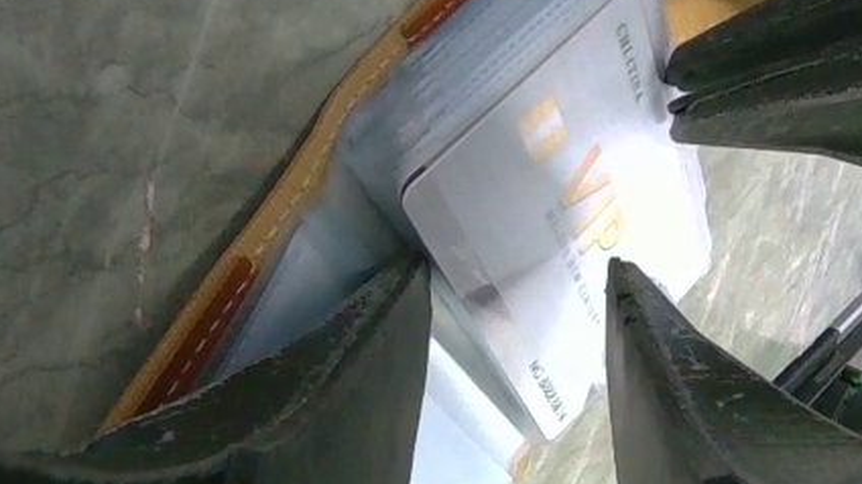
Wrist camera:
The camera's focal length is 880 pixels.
Prompt: I need to center on the brown leather at column 167, row 377. Shift left or right?
Response: Left, as far as I can tell.

Prompt: Estimate depth: the brown leather at column 167, row 377.
Response: Looks like 4.9 inches.

